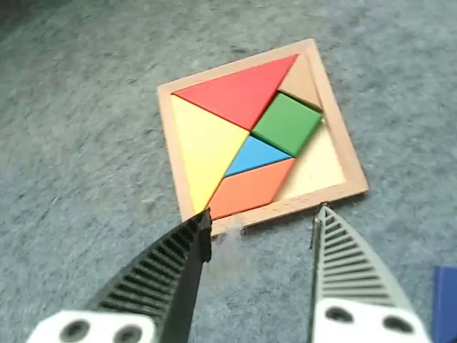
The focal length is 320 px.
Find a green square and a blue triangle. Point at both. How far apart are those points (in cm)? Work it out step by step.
Green square: pixel (288, 123), depth ≈ 22.0 cm
Blue triangle: pixel (255, 153), depth ≈ 21.7 cm
Difference across the image ≈ 3.1 cm
Depth difference = 22.0 - 21.7 = 0.3 cm
Distance = √(difference across the image² + depth difference²) = √(3.1² + 0.3²) = 3.1 cm
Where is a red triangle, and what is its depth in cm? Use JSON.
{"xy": [238, 96], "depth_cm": 23.1}
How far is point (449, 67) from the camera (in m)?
0.221
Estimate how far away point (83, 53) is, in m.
0.276
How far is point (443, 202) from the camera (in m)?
0.199
